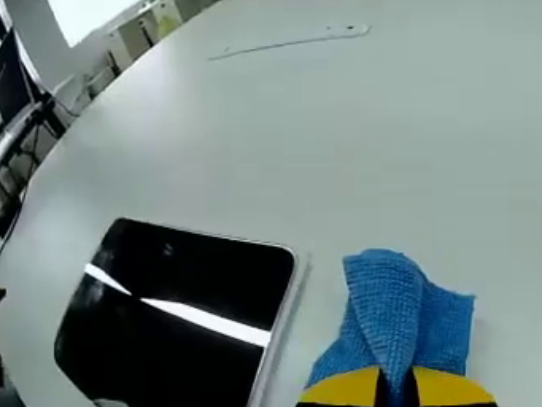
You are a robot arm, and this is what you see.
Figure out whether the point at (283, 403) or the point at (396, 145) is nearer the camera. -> The point at (283, 403)
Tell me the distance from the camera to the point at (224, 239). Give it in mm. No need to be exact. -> 234 mm
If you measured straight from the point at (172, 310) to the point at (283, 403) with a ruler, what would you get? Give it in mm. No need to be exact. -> 100 mm
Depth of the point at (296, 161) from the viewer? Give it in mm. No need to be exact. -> 267 mm
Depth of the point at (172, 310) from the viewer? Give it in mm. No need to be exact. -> 214 mm
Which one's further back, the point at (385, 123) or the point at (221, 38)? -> The point at (221, 38)
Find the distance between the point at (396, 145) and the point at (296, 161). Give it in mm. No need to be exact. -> 80 mm
